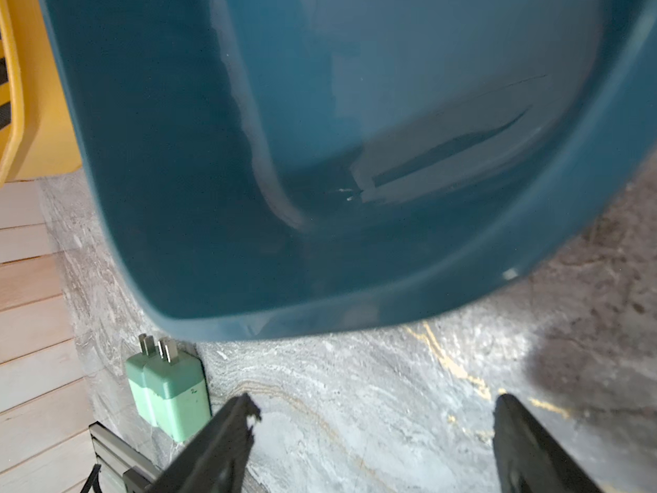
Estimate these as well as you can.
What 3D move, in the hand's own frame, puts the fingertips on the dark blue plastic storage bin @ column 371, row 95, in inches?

Move 0.1 inches left, 2.7 inches up and 2.6 inches forward.

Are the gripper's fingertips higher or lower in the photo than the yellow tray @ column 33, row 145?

The gripper's fingertips are lower in the photo.

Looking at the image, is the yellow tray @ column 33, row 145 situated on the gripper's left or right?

Left.

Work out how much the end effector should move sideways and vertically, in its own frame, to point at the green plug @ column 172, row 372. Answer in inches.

The in-plane displacement from the gripper axis to the green plug @ column 172, row 372 amounts to 5.5 inches left and 4.3 inches down.

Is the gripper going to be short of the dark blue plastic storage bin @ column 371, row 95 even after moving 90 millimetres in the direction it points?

No

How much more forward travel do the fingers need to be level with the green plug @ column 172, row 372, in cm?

10.7 centimetres in the pointing direction.

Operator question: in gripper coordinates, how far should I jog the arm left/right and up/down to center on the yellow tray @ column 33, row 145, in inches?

To center the yellow tray @ column 33, row 145 on the tool axis, the gripper moves 8.7 inches left and 1.0 inches up.

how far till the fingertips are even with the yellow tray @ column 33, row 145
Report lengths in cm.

The yellow tray @ column 33, row 145 is 15.4 centimetres ahead.

